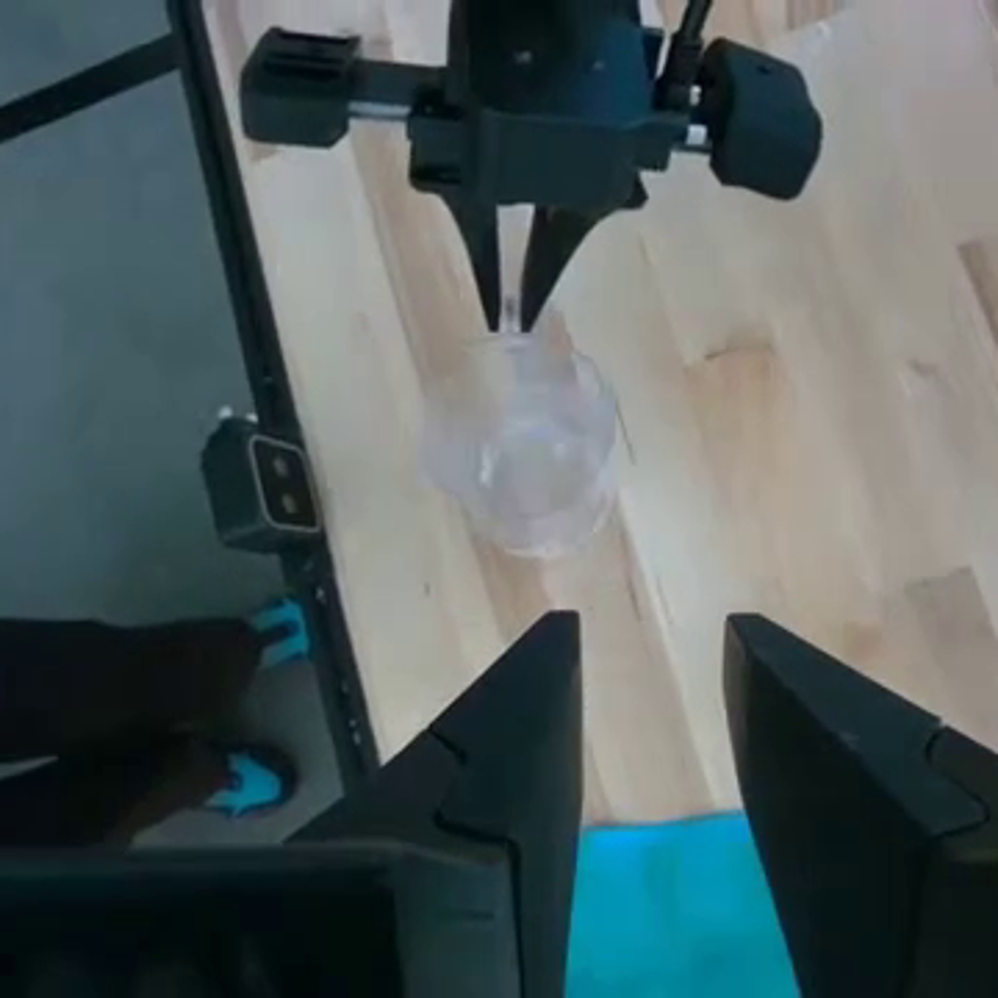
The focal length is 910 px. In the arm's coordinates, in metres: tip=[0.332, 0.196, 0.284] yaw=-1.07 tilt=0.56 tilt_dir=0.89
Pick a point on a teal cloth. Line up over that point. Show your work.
Teal cloth: at (677, 932)
Spot straight below the gripper: (769, 641)
Offset right in the picture ~ -0.040 m
Offset up in the picture ~ -0.121 m
Picture right, in the arm's axes = (cos(yaw), sin(yaw)) = (cos(-1.07), sin(-1.07)) = (0.480, -0.877)
Picture up, in the arm's axes = (-sin(yaw), cos(yaw)) = (0.877, 0.480)
Move = offset right * picture right + offset up * picture up = -0.040 * (0.480, -0.877) + (-0.121) * (0.877, 0.480) = (-0.125, -0.023) m
Goal = tip + move = (0.332, 0.196) + (-0.125, -0.023) = (0.207, 0.173) m
Length of the move = sqrt((-0.125)**2 + (-0.023)**2) = 0.127 m
Lined up to begin with (within 0.02 m)? 0.127 >= 0.02, so no
